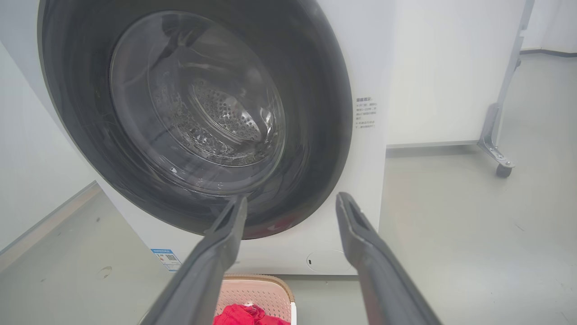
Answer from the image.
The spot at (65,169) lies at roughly 36in from the camera.
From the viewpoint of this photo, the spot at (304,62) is 10in away.
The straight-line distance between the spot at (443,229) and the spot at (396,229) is 5in.
